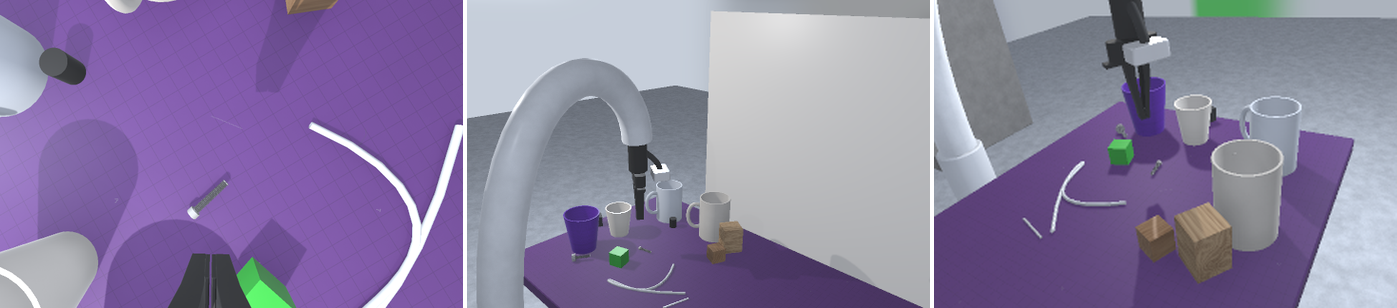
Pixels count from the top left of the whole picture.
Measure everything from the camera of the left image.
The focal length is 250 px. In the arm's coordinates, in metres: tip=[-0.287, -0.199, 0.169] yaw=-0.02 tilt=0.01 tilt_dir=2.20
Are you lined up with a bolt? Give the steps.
Bolt: pixel (206, 200)
Where the gripper would land: (212, 212)
Gap right in the picture ~ -0.004 m
Gap up in the picture ~ 0.011 m
Picture right, in the arm's axes = (cos(yaw), sin(yaw)) = (cos(-0.02), sin(-0.02)) = (1.000, -0.020)
Picture up, in the arm's axes = (-sin(yaw), cos(yaw)) = (0.020, 1.000)
Move = gap right * picture right + gap up * picture up = -0.004 * (1.000, -0.020) + 0.011 * (0.020, 1.000) = (-0.004, 0.011) m
Target = tip + move = (-0.287, -0.199) + (-0.004, 0.011) = (-0.291, -0.188) m
Distance to move = sqrt((-0.004)**2 + 0.011**2) = 0.012 m
Lined up (within 0.02 m)? 0.012 < 0.02, so yes
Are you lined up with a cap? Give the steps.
Cap: pixel (62, 66)
Where the gripper would land: (212, 212)
Gap right in the picture ~ -0.109 m
Gap up in the picture ~ 0.109 m
Picture right, in the arm's axes = (cos(yaw), sin(yaw)) = (cos(-0.02), sin(-0.02)) = (1.000, -0.020)
Picture up, in the arm's axes = (-sin(yaw), cos(yaw)) = (0.020, 1.000)
Move = gap right * picture right + gap up * picture up = -0.109 * (1.000, -0.020) + 0.109 * (0.020, 1.000) = (-0.107, 0.111) m
Target = tip + move = (-0.287, -0.199) + (-0.107, 0.111) = (-0.394, -0.088) m
Distance to move = sqrt((-0.107)**2 + 0.111**2) = 0.154 m
Lined up (within 0.02 m)? 0.154 >= 0.02, so no
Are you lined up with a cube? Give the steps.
Cube: pixel (263, 287)
Where the gripper would land: (212, 212)
Gap right in the picture ~ 0.035 m
Gap up in the picture ~ -0.039 m
Picture right, in the arm's axes = (cos(yaw), sin(yaw)) = (cos(-0.02), sin(-0.02)) = (1.000, -0.020)
Picture up, in the arm's axes = (-sin(yaw), cos(yaw)) = (0.020, 1.000)
Move = gap right * picture right + gap up * picture up = 0.035 * (1.000, -0.020) + (-0.039) * (0.020, 1.000) = (0.034, -0.040) m
Target = tip + move = (-0.287, -0.199) + (0.034, -0.040) = (-0.253, -0.239) m
Distance to move = sqrt(0.034**2 + (-0.040)**2) = 0.052 m
Lined up (within 0.02 m)? 0.052 >= 0.02, so no
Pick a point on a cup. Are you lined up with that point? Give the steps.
Cup: pixel (29, 266)
Where the gripper would land: (212, 212)
Gap right in the picture ~ -0.098 m
Gap up in the picture ~ -0.013 m
Picture right, in the arm's axes = (cos(yaw), sin(yaw)) = (cos(-0.02), sin(-0.02)) = (1.000, -0.020)
Picture up, in the arm's axes = (-sin(yaw), cos(yaw)) = (0.020, 1.000)
Move = gap right * picture right + gap up * picture up = -0.098 * (1.000, -0.020) + (-0.013) * (0.020, 1.000) = (-0.098, -0.011) m
Target = tip + move = (-0.287, -0.199) + (-0.098, -0.011) = (-0.385, -0.210) m
Distance to move = sqrt((-0.098)**2 + (-0.011)**2) = 0.099 m
Lined up (within 0.02 m)? 0.099 >= 0.02, so no
